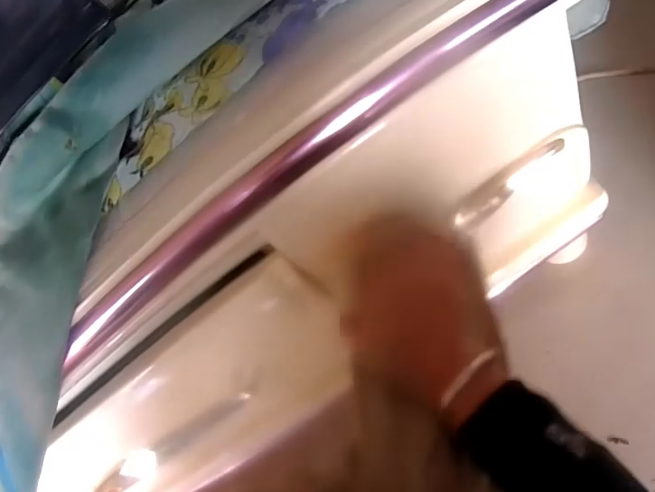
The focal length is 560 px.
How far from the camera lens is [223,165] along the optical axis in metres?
0.324

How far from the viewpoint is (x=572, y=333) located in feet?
1.999

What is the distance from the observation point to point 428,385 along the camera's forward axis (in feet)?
1.150

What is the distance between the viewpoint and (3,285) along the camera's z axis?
34.1cm

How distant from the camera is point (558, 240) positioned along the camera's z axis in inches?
22.01

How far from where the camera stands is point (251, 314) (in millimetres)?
497
